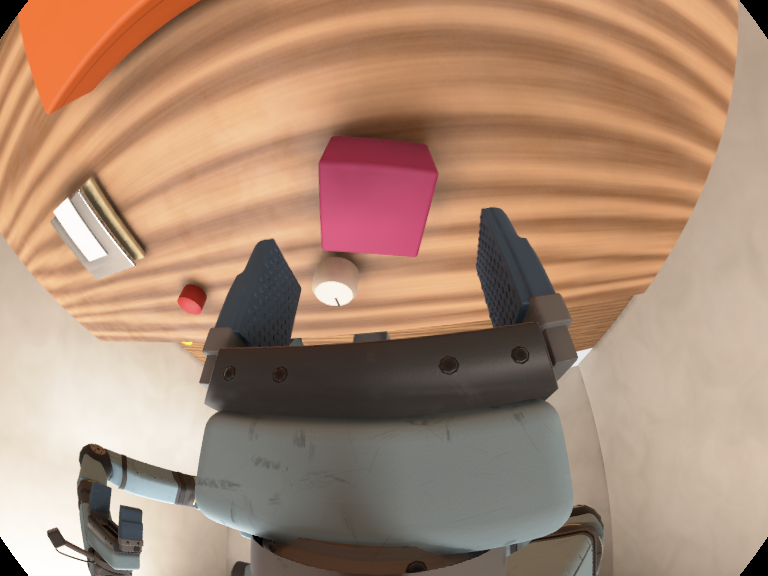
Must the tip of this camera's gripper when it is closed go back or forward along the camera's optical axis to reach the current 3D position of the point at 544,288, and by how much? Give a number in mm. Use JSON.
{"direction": "back", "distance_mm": 53}

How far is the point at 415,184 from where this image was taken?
0.153 metres

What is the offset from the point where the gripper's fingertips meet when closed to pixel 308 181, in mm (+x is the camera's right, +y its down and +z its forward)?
(-57, -67, 71)

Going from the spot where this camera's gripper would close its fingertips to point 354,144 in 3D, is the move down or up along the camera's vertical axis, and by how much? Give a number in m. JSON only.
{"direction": "up", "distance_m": 0.076}

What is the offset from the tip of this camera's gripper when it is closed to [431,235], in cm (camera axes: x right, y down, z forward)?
(4.5, -3.1, 11.5)

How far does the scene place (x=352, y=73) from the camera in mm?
139

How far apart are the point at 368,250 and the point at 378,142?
2.99 inches

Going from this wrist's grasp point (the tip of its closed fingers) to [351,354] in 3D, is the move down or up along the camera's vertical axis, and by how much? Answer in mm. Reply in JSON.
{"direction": "down", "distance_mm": 34}

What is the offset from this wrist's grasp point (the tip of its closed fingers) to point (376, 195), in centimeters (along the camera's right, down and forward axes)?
(-0.2, -3.8, 2.8)

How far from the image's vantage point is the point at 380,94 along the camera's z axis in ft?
0.495

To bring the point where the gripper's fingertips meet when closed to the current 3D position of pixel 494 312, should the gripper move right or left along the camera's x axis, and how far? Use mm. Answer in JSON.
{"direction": "right", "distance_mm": 48}

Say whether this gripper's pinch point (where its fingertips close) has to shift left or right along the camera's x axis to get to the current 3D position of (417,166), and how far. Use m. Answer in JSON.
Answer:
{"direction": "right", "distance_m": 0.021}

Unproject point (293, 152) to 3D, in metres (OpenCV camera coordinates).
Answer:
(-0.068, -0.101, 0.181)

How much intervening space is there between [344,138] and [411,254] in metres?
0.095

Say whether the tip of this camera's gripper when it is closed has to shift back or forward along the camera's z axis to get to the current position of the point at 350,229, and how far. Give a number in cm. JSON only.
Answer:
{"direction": "forward", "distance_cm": 4.8}

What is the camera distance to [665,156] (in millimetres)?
149

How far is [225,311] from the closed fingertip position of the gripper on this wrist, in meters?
0.074

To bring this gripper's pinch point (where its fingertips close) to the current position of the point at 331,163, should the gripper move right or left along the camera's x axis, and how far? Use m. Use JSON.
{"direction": "left", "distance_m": 0.027}

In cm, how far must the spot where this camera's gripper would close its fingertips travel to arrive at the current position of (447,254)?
14.8

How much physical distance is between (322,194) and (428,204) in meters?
0.065
